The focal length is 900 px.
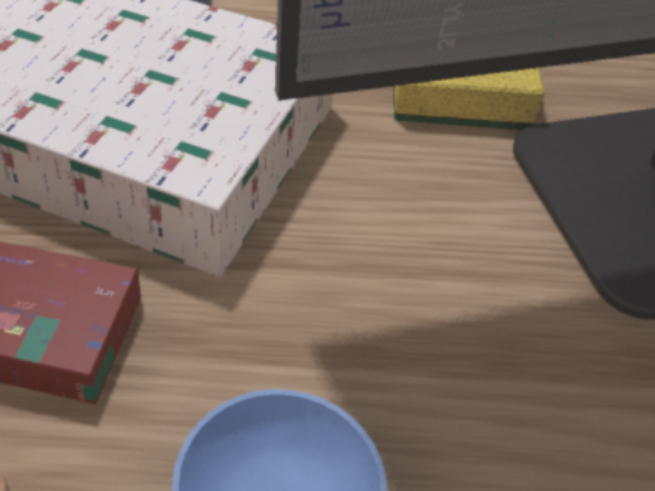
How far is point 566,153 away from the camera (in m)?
0.624

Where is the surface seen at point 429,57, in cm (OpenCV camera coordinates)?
(5.2, -9.5, 45.4)

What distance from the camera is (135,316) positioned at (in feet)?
1.701

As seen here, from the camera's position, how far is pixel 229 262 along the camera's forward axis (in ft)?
1.800

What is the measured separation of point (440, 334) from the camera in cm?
52.6

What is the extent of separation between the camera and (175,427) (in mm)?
474

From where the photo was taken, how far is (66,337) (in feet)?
1.547

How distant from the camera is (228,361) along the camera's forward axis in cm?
50.3

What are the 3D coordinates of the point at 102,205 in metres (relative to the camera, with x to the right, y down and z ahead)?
(-0.137, -0.024, 0.539)

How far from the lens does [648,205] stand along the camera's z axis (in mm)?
595

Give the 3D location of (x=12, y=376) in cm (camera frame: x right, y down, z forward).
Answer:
(-16.7, 7.0, 47.4)

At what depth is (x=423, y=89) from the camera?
2.059 feet
